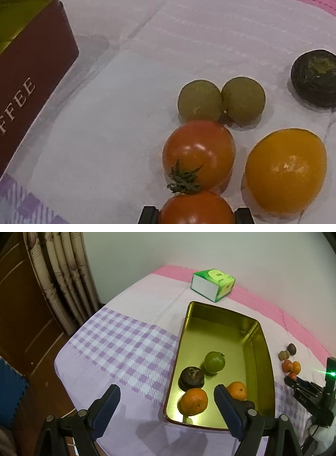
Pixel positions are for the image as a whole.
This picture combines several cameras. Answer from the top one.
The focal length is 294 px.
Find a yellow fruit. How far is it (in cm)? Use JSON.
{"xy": [285, 170], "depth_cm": 11.2}
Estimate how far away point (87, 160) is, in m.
0.148
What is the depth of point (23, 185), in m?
0.141
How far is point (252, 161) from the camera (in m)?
0.121
